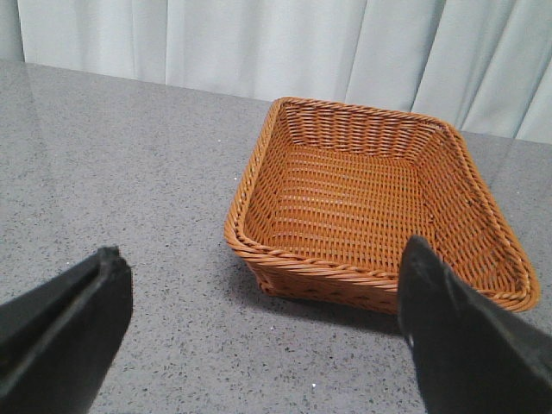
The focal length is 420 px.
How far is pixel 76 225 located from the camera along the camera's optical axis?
1.342 ft

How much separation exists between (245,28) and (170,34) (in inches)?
4.93

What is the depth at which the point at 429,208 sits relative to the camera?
0.48 metres

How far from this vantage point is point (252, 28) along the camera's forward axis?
2.267 feet

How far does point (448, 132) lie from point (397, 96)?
0.651ft

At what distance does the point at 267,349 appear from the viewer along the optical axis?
0.32 meters

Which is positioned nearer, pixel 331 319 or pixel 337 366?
pixel 337 366

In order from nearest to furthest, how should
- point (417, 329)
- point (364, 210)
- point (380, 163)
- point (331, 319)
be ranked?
point (417, 329), point (331, 319), point (364, 210), point (380, 163)

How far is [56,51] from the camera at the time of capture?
2.421ft

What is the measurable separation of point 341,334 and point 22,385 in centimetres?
30.0

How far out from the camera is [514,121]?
2.409 feet

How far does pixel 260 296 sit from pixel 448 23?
1.704 ft

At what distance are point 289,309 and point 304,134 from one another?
0.971ft

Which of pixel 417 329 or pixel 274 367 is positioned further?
pixel 274 367

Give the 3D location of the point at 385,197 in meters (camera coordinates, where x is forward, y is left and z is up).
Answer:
(0.501, -0.129, -0.011)

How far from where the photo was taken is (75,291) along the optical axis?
0.08m

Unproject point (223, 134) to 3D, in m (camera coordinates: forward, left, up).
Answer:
(0.615, 0.077, 0.078)

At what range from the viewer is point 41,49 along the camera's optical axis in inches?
29.08

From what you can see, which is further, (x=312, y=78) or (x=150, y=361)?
(x=312, y=78)

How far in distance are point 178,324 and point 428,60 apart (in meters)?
0.56

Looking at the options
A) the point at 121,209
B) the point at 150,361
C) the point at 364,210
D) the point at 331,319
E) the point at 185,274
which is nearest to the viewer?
the point at 150,361

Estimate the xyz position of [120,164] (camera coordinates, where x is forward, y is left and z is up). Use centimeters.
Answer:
(51.1, 18.8, 2.8)

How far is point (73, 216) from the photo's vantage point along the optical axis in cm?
42.0
